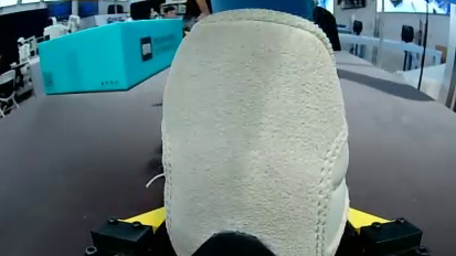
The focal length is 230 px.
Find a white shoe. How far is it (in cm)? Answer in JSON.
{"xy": [256, 149], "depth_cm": 6.6}
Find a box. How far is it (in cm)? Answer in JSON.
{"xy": [112, 57], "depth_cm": 38.9}
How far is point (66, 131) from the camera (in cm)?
24.9
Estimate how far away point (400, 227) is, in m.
0.070
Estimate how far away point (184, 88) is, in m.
0.070
